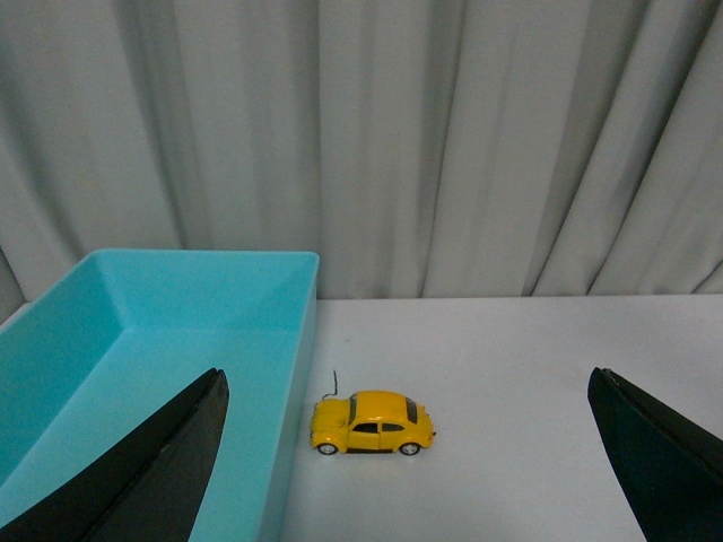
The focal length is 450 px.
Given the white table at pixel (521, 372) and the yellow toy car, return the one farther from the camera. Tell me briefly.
That would be the white table.
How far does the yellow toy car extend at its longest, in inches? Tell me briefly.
Roughly 4.0 in.
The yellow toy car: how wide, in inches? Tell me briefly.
Maybe 2.0 in.
